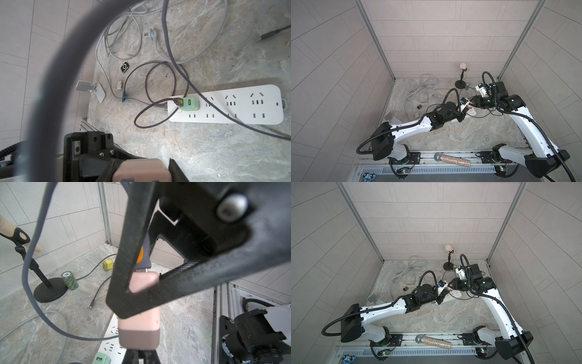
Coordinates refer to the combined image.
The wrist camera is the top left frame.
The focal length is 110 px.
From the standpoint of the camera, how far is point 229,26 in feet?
1.032

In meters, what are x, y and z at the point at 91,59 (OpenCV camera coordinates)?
(-0.357, -0.193, 0.754)

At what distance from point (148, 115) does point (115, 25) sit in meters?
0.489

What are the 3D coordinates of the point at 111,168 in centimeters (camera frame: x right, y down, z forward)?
(-2.4, 5.2, 7.7)

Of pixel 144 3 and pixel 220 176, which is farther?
pixel 144 3

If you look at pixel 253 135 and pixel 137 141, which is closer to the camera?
pixel 253 135

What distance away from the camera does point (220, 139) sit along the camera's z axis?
29.0 centimetres

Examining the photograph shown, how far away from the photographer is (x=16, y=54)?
1.651ft

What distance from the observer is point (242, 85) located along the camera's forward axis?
280 mm

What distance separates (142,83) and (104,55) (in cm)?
35.0

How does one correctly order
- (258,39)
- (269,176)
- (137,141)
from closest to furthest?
(269,176), (258,39), (137,141)

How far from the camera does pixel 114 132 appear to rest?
0.548m

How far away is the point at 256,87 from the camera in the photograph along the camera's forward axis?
244 millimetres

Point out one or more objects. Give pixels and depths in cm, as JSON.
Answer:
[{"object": "green charger", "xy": [191, 104], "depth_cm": 30.0}, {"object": "pink charger", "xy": [141, 176], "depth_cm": 6.7}, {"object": "white power strip", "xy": [246, 115], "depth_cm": 24.6}]

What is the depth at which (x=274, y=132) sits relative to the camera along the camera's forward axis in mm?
239

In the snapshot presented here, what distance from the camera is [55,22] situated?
593mm

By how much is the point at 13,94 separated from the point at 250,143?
2.953 ft

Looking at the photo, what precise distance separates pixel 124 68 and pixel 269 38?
18.09 inches
